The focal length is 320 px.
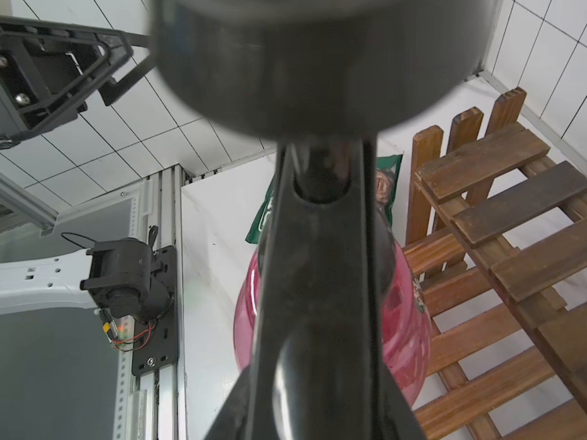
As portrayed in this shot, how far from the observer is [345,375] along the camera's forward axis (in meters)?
0.054

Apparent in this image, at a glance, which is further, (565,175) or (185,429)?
(185,429)

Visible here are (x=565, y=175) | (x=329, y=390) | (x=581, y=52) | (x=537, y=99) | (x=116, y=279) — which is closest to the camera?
(x=329, y=390)

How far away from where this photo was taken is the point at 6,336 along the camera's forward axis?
0.621 m

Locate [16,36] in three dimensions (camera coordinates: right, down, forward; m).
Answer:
(-0.174, -0.109, 0.207)

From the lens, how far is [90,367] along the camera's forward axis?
54.9 centimetres

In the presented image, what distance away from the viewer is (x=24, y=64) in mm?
213

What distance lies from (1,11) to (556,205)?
0.407m

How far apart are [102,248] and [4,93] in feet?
0.919

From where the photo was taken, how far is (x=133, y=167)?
719mm

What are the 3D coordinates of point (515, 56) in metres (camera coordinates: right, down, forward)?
(0.463, -0.317, 0.609)

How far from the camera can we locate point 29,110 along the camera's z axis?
219 mm

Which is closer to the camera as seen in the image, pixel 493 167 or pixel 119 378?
pixel 493 167

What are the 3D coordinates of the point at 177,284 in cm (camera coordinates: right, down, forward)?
(-20.0, 10.3, 57.9)

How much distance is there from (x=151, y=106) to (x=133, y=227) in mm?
231

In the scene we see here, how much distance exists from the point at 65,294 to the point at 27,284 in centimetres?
4.3

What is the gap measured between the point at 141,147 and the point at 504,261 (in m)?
0.685

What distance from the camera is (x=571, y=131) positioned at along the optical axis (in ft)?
1.809

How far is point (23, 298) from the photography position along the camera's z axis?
424 mm

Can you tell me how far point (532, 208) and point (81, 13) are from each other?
615 mm

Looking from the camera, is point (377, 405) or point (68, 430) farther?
point (68, 430)

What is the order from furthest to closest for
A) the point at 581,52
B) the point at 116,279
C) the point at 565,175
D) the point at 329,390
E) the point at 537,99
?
the point at 537,99 > the point at 581,52 > the point at 116,279 > the point at 565,175 > the point at 329,390

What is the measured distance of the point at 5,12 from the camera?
227 mm
